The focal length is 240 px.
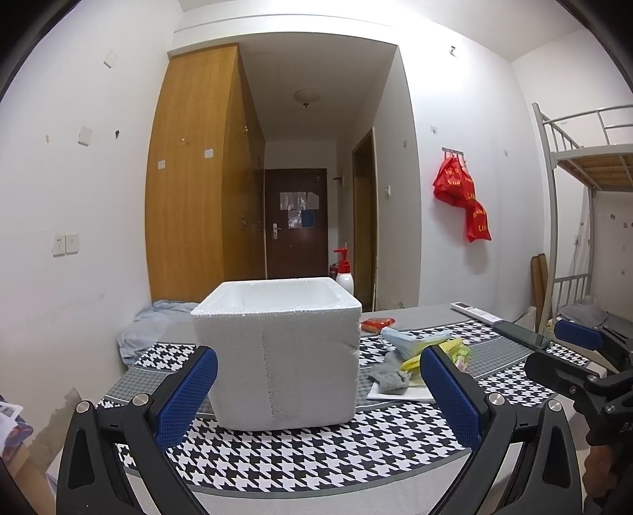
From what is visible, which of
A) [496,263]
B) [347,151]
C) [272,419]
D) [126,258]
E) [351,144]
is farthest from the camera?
[347,151]

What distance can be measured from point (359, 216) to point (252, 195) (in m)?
1.318

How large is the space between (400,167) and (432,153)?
0.312 meters

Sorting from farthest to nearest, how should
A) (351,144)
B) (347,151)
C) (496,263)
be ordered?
1. (347,151)
2. (351,144)
3. (496,263)

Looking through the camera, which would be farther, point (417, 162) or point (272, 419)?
point (417, 162)

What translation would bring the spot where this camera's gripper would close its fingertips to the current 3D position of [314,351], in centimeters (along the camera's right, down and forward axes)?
(-0.4, 4.4, 11.5)

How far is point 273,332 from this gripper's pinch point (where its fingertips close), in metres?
0.115

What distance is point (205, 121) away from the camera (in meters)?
1.277

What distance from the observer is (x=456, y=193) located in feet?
4.396

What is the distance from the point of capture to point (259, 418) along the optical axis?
0.827ft

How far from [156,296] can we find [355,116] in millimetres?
2955

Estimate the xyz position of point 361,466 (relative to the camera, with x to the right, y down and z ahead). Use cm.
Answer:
(4.7, 20.4, 20.0)

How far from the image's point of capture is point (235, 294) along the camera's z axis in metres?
0.388

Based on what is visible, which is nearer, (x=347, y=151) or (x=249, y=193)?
(x=249, y=193)

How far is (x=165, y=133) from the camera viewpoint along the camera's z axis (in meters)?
1.245

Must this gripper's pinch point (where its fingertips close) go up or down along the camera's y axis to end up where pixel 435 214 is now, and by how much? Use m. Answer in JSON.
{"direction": "up", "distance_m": 0.439}

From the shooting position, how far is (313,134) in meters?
3.462

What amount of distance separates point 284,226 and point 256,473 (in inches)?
155.09

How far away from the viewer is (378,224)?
7.379 ft

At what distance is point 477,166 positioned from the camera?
4.719ft

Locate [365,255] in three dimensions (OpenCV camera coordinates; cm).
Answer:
(59.0, -25.4, 302.8)

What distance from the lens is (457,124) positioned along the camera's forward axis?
4.478 ft

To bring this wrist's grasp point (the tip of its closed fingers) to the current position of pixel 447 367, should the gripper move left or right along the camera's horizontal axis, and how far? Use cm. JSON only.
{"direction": "right", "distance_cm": 5.4}

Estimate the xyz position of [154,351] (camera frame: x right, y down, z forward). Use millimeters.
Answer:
(-370, 171, 440)

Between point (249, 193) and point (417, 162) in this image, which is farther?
point (249, 193)

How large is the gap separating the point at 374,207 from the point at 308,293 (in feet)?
7.250

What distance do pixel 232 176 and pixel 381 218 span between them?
1.343 metres
